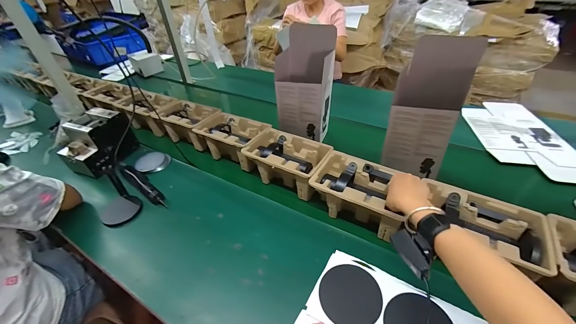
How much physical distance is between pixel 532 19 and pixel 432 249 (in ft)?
6.875

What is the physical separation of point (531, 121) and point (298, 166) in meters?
0.906

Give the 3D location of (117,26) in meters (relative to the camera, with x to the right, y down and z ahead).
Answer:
(-1.099, -0.876, 1.608)

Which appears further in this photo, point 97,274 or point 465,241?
point 97,274

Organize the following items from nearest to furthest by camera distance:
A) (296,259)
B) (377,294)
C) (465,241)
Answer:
1. (465,241)
2. (377,294)
3. (296,259)

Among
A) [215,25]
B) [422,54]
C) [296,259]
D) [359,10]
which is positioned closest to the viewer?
[296,259]

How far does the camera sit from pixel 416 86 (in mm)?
652

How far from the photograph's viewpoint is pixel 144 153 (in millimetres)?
889

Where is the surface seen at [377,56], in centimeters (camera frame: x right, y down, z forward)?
(60.8, -71.3, 168.9)

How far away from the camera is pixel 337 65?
1.580 m

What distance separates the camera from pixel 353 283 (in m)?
0.405

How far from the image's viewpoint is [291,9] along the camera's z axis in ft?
4.845

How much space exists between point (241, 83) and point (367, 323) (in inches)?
57.23

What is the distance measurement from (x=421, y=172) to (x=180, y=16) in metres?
2.276

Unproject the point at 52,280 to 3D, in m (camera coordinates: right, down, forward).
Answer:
(-0.650, 0.326, 0.688)

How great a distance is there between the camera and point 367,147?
3.799 feet

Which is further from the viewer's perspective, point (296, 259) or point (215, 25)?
point (215, 25)

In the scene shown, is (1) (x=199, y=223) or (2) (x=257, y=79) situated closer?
(1) (x=199, y=223)

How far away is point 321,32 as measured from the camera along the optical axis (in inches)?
29.75

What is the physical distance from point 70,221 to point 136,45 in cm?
139.8

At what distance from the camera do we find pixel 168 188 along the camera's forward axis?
2.450 feet

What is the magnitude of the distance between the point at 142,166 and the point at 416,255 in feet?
2.679

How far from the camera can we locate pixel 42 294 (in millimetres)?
645
